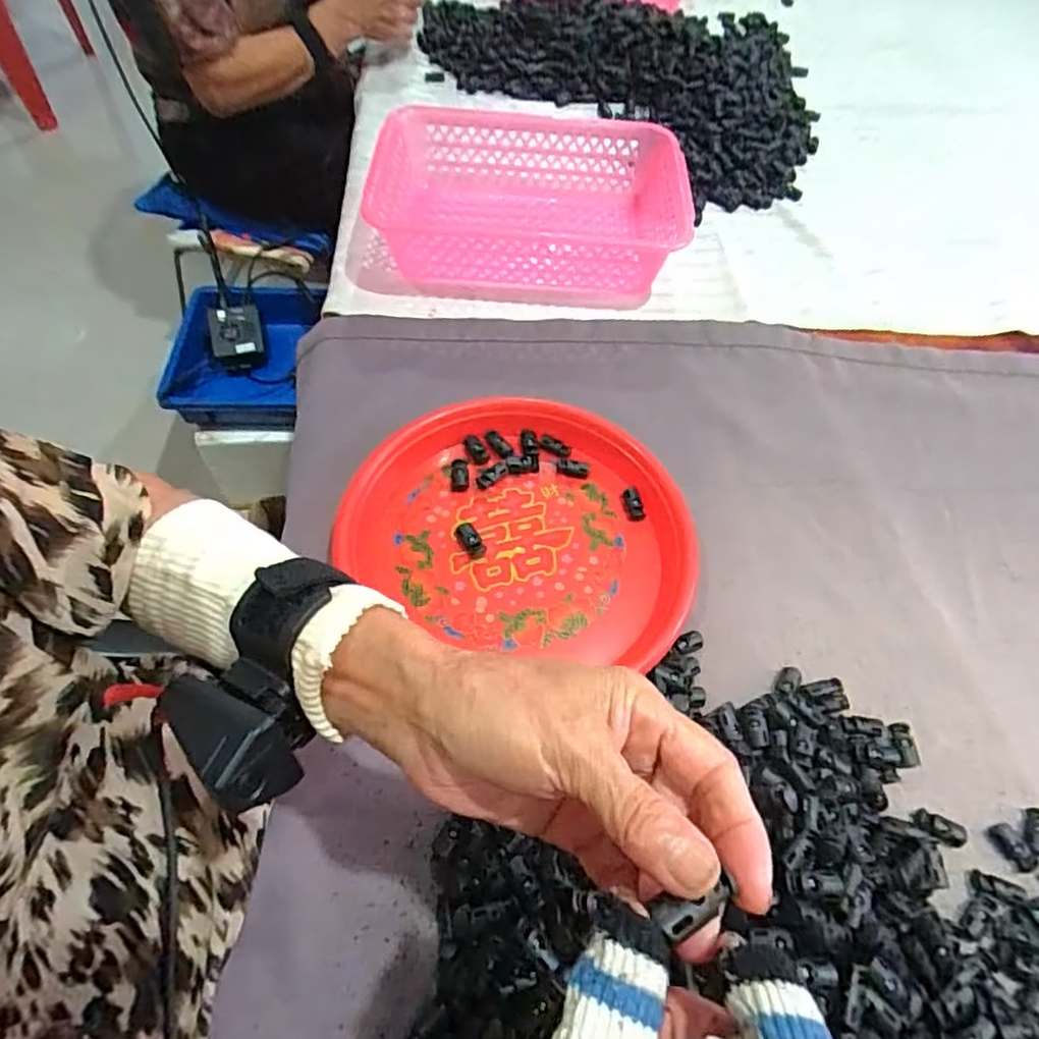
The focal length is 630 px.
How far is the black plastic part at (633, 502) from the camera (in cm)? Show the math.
Opposite edges: (626, 488), (639, 521)
Real size ≈ 2.8 cm
Apparent size = √((639 - 626)² + (521 - 488)²) = 35 px
Depth = focal length × real size / apparent size = 630 × 2.8 / 35 = 50.4 cm
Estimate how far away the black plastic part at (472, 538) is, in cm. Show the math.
Opposite edges: (459, 524), (482, 557)
Real size ≈ 3.0 cm
Apparent size = √((482 - 459)² + (557 - 524)²) = 40 px
Depth = focal length × real size / apparent size = 630 × 3.0 / 40 = 47.2 cm
